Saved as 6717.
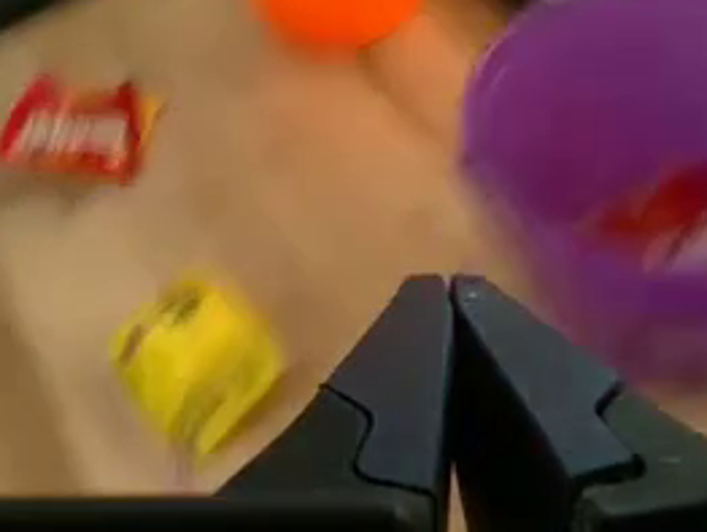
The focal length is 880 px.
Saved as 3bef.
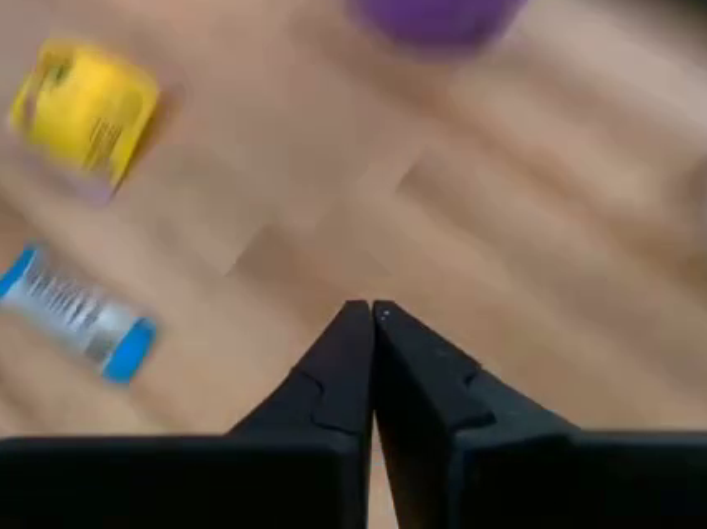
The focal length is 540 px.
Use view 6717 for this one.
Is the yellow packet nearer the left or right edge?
left
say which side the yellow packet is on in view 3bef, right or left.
left
